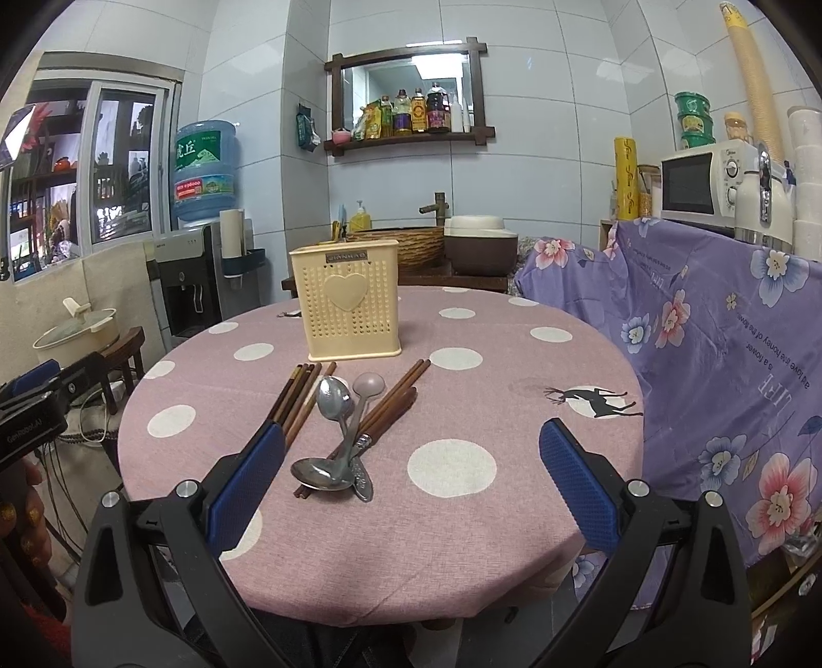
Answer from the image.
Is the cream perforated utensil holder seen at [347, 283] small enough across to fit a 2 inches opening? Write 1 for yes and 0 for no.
0
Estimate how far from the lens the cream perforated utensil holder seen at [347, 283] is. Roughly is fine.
approximately 0.39 metres
